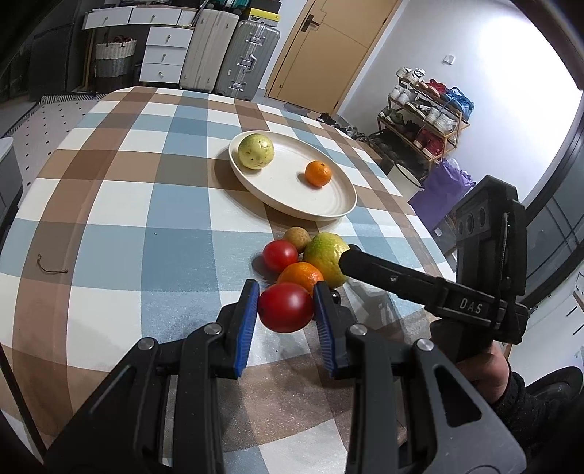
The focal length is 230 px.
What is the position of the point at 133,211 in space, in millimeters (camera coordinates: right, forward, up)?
(-149, 185, 16)

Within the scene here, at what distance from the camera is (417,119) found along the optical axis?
4.775ft

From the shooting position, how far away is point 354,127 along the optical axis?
2320mm

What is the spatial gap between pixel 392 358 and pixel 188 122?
16.26 inches

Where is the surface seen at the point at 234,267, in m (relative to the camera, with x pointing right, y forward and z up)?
(-0.046, 0.197, -0.035)

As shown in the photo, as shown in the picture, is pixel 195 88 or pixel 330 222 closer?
pixel 330 222

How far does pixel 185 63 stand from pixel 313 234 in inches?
70.48

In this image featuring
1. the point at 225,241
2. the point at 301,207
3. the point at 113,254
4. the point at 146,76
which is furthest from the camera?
the point at 146,76

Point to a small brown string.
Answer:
(49, 272)

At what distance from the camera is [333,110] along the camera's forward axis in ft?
8.217

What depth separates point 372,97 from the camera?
206.0 centimetres

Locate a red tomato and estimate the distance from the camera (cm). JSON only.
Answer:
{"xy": [285, 307], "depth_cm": 11.1}

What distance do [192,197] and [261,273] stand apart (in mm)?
113

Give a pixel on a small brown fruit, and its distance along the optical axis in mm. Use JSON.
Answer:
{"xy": [298, 237], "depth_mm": 220}

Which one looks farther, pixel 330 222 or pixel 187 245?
pixel 330 222

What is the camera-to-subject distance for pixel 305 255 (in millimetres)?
204

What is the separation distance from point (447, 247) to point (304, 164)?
1459 millimetres

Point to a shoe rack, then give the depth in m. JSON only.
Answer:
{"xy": [427, 109], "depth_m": 1.223}

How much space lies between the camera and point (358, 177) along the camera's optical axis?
0.450 m

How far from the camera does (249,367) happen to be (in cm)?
14.2

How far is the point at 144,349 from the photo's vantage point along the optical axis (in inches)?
2.42

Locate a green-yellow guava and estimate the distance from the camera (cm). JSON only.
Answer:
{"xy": [326, 258], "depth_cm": 19.2}
